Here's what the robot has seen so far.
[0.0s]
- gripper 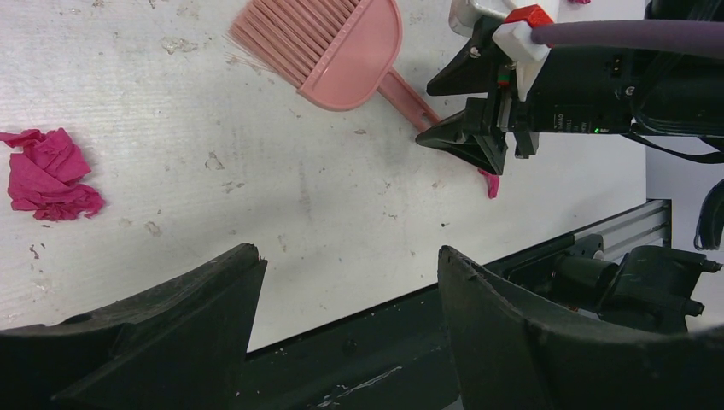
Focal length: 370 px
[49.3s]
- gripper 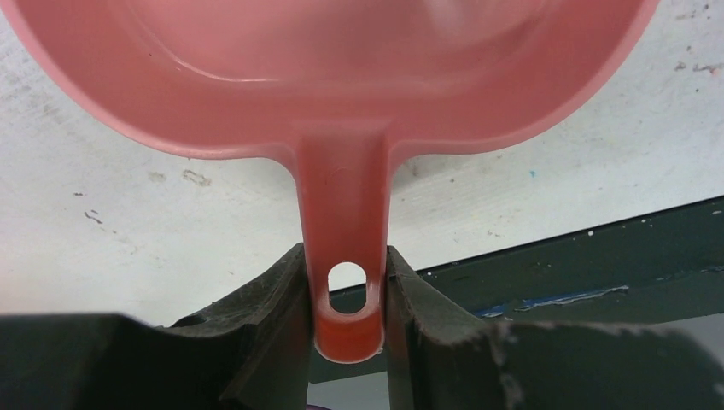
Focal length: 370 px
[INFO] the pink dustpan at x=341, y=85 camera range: 4.7 in
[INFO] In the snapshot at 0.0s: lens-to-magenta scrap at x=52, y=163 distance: 8.0 in
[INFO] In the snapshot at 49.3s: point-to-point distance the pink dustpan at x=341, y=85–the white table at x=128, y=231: 5.4 in
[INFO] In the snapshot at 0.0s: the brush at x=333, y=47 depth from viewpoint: 11.7 in
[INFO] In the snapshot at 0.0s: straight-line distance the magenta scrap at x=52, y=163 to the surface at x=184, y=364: 7.3 in
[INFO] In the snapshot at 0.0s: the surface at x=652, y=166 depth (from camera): 24.0 in
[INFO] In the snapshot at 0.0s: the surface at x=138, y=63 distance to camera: 9.2 in
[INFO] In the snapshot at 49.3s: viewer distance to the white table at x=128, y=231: 7.2 in
